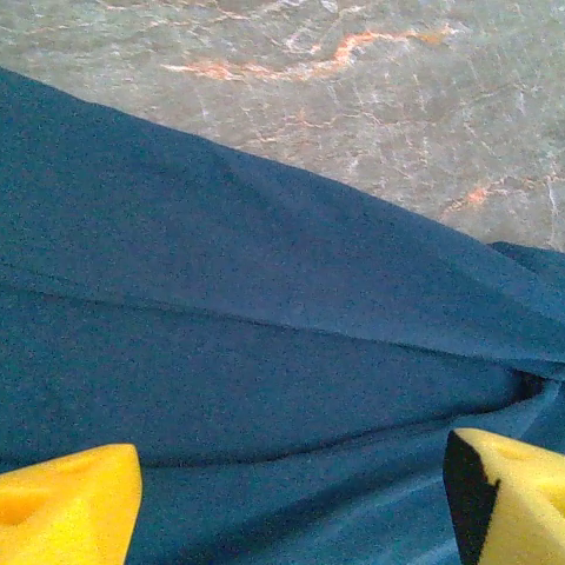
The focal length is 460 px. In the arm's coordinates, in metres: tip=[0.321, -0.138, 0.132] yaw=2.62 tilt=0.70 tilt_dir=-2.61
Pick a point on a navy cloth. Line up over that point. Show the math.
Navy cloth: pixel (143, 283)
Going straight down, the gripper lands at: (191, 399)
Offset right in the image ≈ -0.022 m
Offset up in the image ≈ 0.051 m
Image right, in the arm's axes = (cos(yaw), sin(yaw)) = (cos(2.62), sin(2.62)) = (-0.867, 0.498)
Image up, in the arm's axes = (-sin(yaw), cos(yaw)) = (-0.498, -0.867)
Move = offset right × image right + offset up × image up = -0.022 × (-0.867, 0.498) + 0.051 × (-0.498, -0.867) = (-0.006, -0.055) m
Target = tip + move = (0.321, -0.138) + (-0.006, -0.055) = (0.315, -0.193) m
Length of the move = √((-0.006)² + (-0.055)²) = 0.055 m
Already lined up (within 0.02 m)? 0.055 ≥ 0.02, so no
